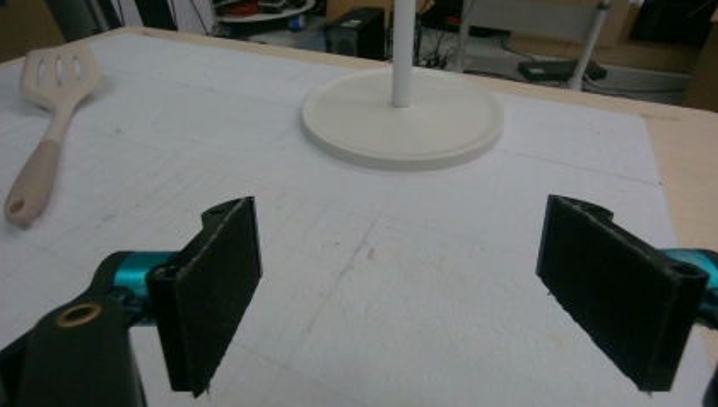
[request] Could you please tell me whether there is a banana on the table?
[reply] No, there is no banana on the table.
[request] camera to the surface at (55, 185) longer than camera to the surface at (317, 70)? True or false?
[reply] False
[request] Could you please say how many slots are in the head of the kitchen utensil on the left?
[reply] Three slots.
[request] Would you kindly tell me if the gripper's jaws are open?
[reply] Yes, the gripper's jaws are open.
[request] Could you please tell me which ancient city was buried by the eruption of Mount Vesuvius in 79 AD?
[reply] Pompeii was buried by the eruption of Mount Vesuvius in 79 AD.
